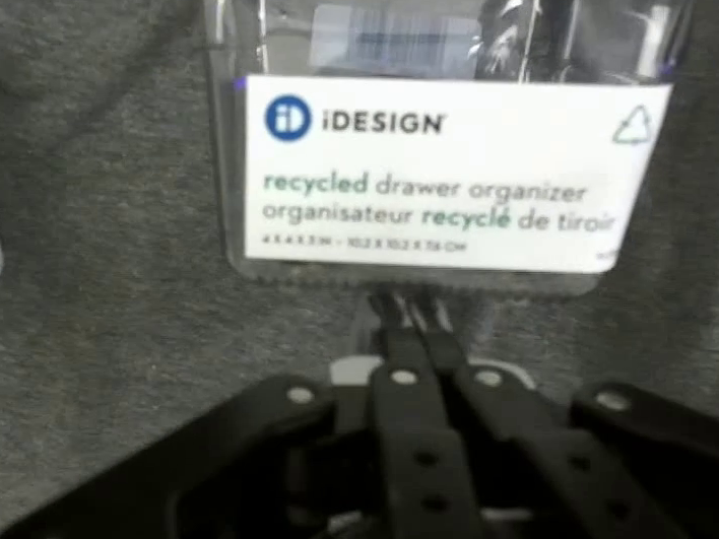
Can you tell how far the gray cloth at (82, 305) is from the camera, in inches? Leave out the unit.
9.9
